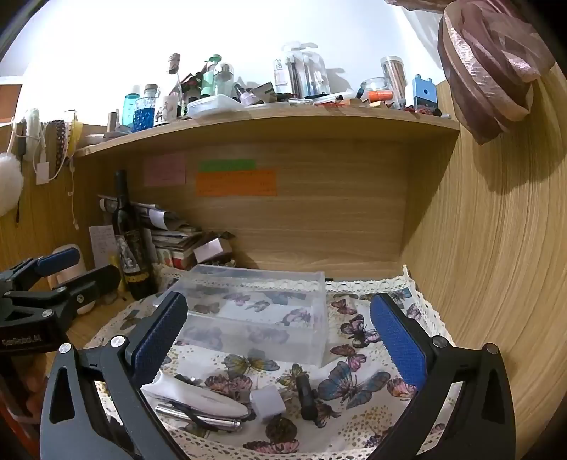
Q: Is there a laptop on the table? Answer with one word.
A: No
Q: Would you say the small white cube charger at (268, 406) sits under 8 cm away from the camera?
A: no
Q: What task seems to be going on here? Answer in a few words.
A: Putting small items into a bin
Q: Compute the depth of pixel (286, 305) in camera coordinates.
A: 41.7 cm
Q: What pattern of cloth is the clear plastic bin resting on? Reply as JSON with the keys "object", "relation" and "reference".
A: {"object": "clear plastic bin", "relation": "on", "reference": "butterfly-patterned cloth"}
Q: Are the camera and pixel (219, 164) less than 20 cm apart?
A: no
